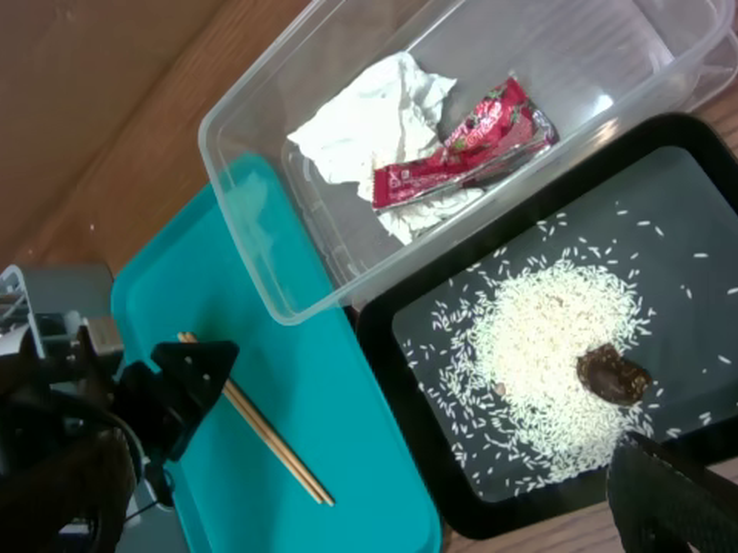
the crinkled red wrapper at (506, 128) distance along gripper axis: 291 millimetres
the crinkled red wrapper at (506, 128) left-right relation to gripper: right
